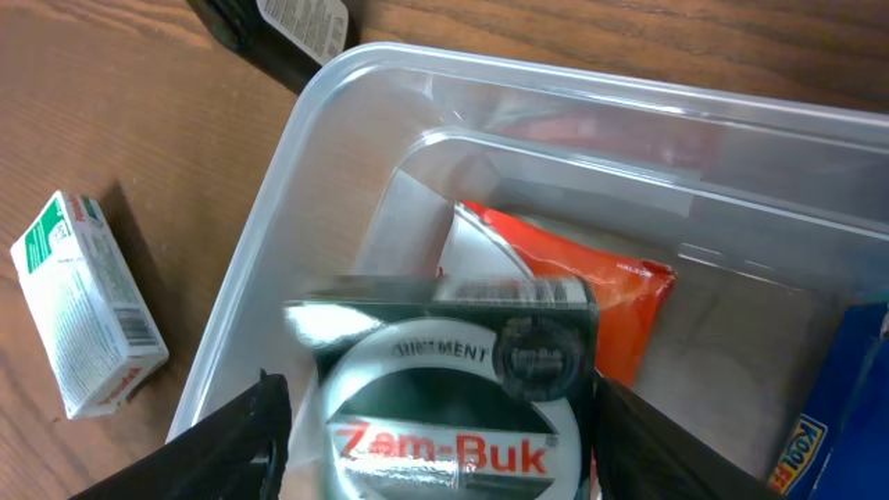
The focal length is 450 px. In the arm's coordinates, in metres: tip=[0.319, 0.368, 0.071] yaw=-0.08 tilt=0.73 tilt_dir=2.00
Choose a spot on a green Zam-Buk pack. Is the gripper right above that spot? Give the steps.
Green Zam-Buk pack: at (452, 375)
Going straight down, the gripper lands at: (439, 413)
Offset right in the picture ≈ 0.007 m
Offset up in the picture ≈ 0.009 m
Picture right, in the arm's axes = (cos(yaw), sin(yaw)) = (cos(-0.08), sin(-0.08)) = (0.997, -0.080)
Picture up, in the arm's axes = (-sin(yaw), cos(yaw)) = (0.080, 0.997)
Move = offset right · picture right + offset up · picture up = 0.007 · (0.997, -0.080) + 0.009 · (0.080, 0.997) = (0.008, 0.008) m
Goal = tip + move = (0.319, 0.368) + (0.008, 0.008) = (0.327, 0.376) m
Distance to move = √(0.008² + 0.008²) = 0.011 m
Lined up (within 0.02 m)? 0.011 < 0.02, so yes
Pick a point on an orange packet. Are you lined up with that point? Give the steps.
Orange packet: at (631, 309)
Going straight down, the gripper lands at: (439, 413)
Offset right in the picture ≈ 0.038 m
Offset up in the picture ≈ 0.023 m
Picture right, in the arm's axes = (cos(yaw), sin(yaw)) = (cos(-0.08), sin(-0.08)) = (0.997, -0.080)
Picture up, in the arm's axes = (-sin(yaw), cos(yaw)) = (0.080, 0.997)
Move = offset right · picture right + offset up · picture up = 0.038 · (0.997, -0.080) + 0.023 · (0.080, 0.997) = (0.040, 0.020) m
Goal = tip + move = (0.319, 0.368) + (0.040, 0.020) = (0.359, 0.388) m
Distance to move = √(0.040² + 0.020²) = 0.045 m
Lined up (within 0.02 m)? 0.045 ≥ 0.02, so no
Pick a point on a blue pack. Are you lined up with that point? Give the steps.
Blue pack: at (849, 396)
Going straight down, the gripper lands at: (439, 413)
Offset right in the picture ≈ 0.086 m
Offset up in the picture ≈ 0.002 m
Picture right, in the arm's axes = (cos(yaw), sin(yaw)) = (cos(-0.08), sin(-0.08)) = (0.997, -0.080)
Picture up, in the arm's axes = (-sin(yaw), cos(yaw)) = (0.080, 0.997)
Move = offset right · picture right + offset up · picture up = 0.086 · (0.997, -0.080) + 0.002 · (0.080, 0.997) = (0.086, -0.005) m
Goal = tip + move = (0.319, 0.368) + (0.086, -0.005) = (0.405, 0.363) m
Distance to move = √(0.086² + (-0.005)²) = 0.086 m
Lined up (within 0.02 m)? 0.086 ≥ 0.02, so no
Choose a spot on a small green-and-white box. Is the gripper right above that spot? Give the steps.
Small green-and-white box: at (85, 309)
Going straight down, the gripper lands at: (439, 413)
Offset right in the picture ≈ -0.217 m
Offset up in the picture ≈ 0.028 m
Picture right, in the arm's axes = (cos(yaw), sin(yaw)) = (cos(-0.08), sin(-0.08)) = (0.997, -0.080)
Picture up, in the arm's axes = (-sin(yaw), cos(yaw)) = (0.080, 0.997)
Move = offset right · picture right + offset up · picture up = -0.217 · (0.997, -0.080) + 0.028 · (0.080, 0.997) = (-0.214, 0.045) m
Goal = tip + move = (0.319, 0.368) + (-0.214, 0.045) = (0.105, 0.413) m
Distance to move = √((-0.214)² + 0.045²) = 0.219 m
Lined up (within 0.02 m)? 0.219 ≥ 0.02, so no
